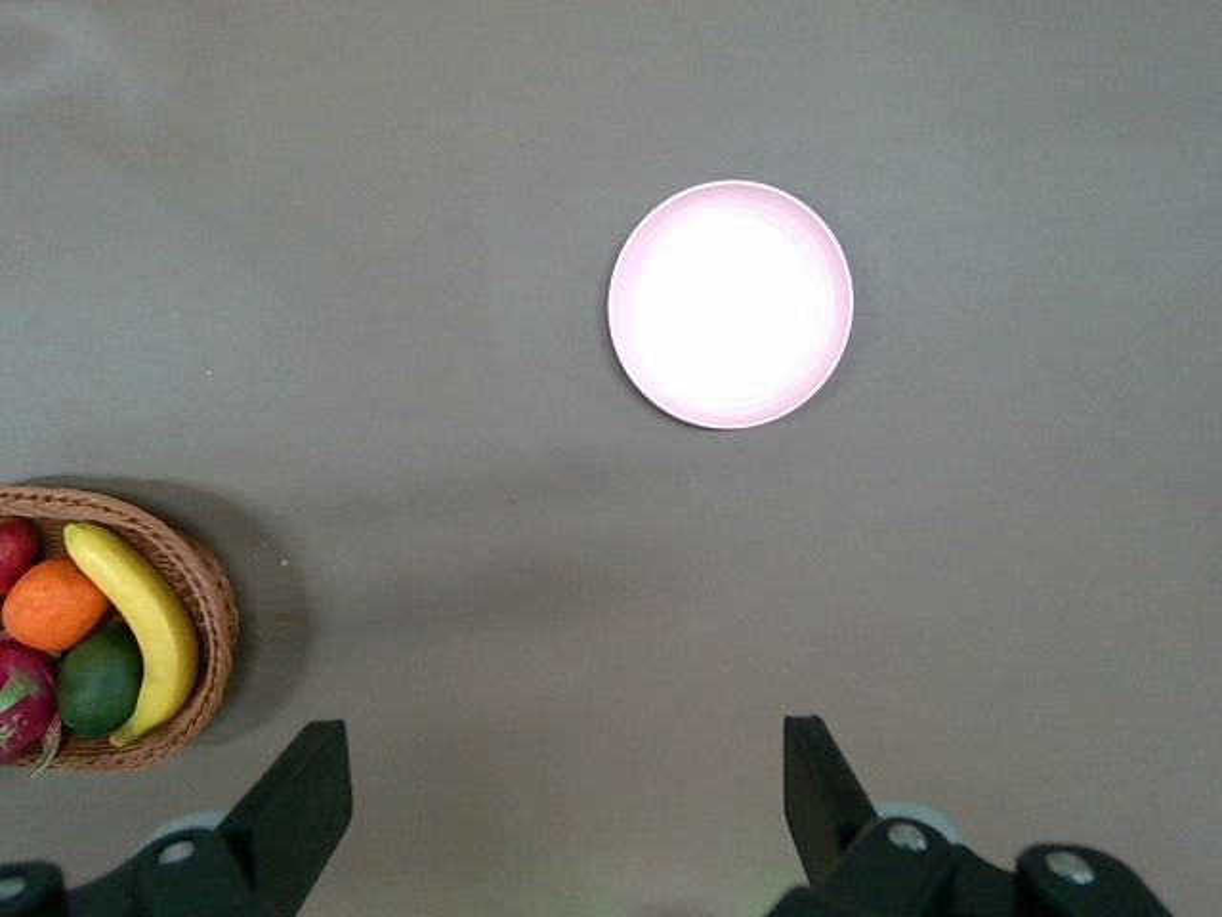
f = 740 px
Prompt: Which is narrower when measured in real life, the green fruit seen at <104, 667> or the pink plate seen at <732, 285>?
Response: The green fruit

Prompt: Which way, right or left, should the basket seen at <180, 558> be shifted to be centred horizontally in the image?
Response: Right

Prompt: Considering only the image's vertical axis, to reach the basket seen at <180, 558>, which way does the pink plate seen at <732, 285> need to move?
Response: Down

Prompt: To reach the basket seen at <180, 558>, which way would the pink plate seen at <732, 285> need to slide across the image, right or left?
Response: Left

